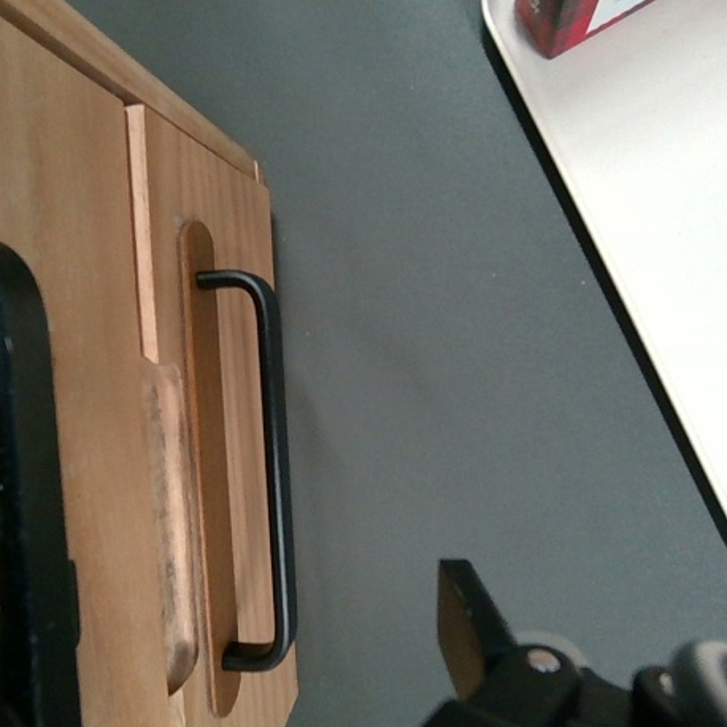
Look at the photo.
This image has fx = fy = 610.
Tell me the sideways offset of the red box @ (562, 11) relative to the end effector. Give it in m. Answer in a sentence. To line the gripper up with the red box @ (562, 11), it needs to move 0.133 m to the right.
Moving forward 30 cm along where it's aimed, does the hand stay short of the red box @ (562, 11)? No.
